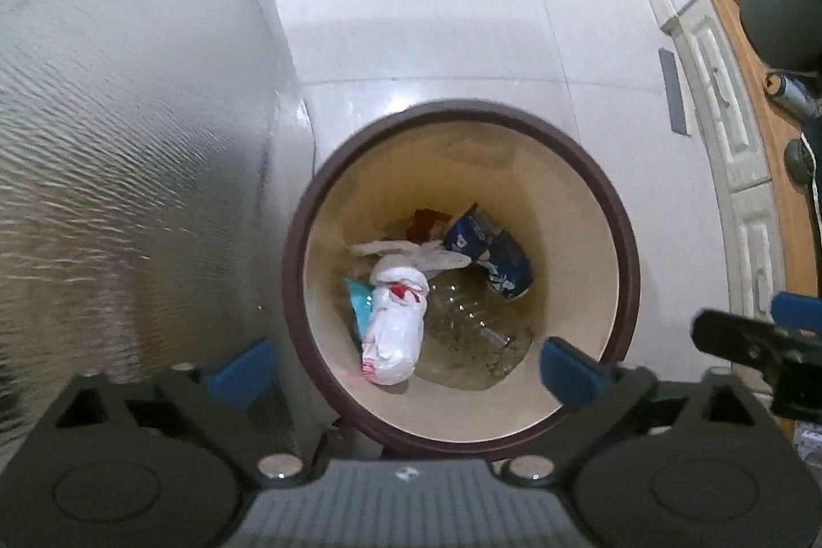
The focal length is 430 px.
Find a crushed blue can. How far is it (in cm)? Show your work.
Location: (493, 255)
Edge pixels: (454, 221), (530, 285)
Apparent size = √((530 - 454)² + (285 - 221)²) = 99 px
Actual size ≈ 10.1 cm
Depth = focal length · actual size / apparent size = 430 · 10.1 / 99 = 43.9 cm
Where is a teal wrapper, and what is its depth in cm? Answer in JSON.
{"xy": [359, 303], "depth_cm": 38.4}
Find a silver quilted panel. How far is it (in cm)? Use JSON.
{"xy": [93, 111], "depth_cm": 12.4}
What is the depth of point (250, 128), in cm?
36.0
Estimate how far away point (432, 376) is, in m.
0.398
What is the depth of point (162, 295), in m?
0.191
